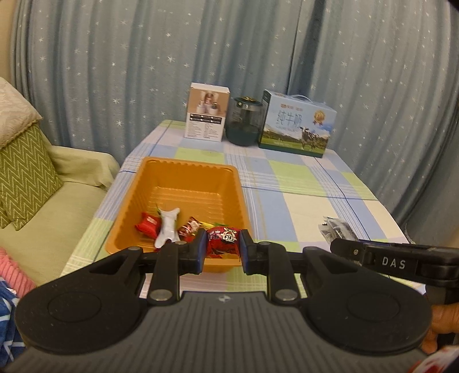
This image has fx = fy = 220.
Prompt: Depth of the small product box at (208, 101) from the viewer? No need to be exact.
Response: 0.69 m

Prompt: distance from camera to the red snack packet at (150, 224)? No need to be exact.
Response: 0.35 m

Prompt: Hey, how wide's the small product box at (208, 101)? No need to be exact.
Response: 0.14 m

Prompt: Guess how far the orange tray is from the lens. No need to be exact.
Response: 0.51 m

